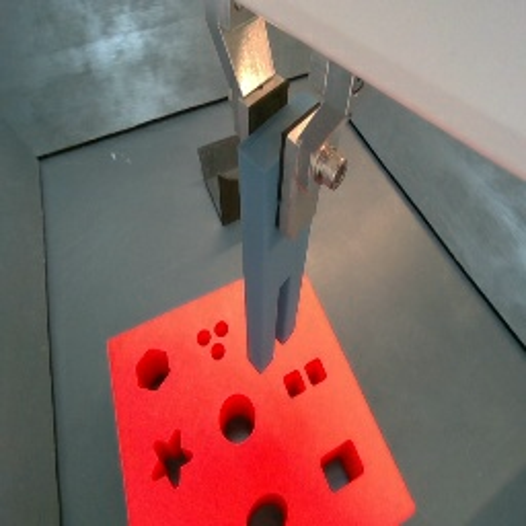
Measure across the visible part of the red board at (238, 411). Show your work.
Physical size: about 23.5 cm
Edges: (117, 426), (362, 397)
Size in pixels = sqrt((362 - 117)^2 + (426 - 397)^2) = 247 px
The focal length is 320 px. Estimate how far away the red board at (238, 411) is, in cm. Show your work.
Distance = focal length * physical size / size in pixels = 320 * 23.5 / 247 = 30.4 cm
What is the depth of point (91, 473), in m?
0.33
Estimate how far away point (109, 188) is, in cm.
51.4
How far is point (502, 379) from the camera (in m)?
0.38
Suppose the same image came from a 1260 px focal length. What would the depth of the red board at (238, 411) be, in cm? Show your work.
Distance = focal length * physical size / size in pixels = 1260 * 23.5 / 247 = 119.9 cm
